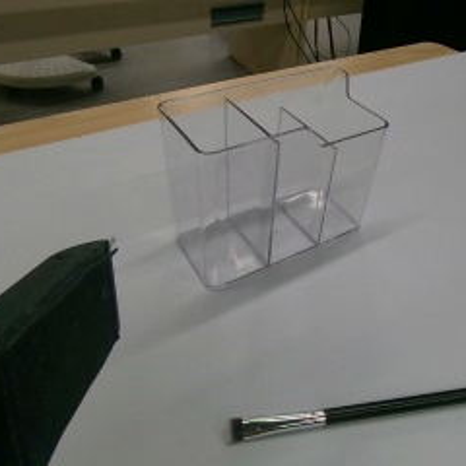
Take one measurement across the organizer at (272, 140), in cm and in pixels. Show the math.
Real size ~ 11.3 cm
Edges: (260, 82), (297, 253)
Size in the image = sqrt((297 - 260)**2 + (253 - 82)**2) = 175 px
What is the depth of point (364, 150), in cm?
25.6
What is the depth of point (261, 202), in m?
0.235
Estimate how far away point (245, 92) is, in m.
0.260
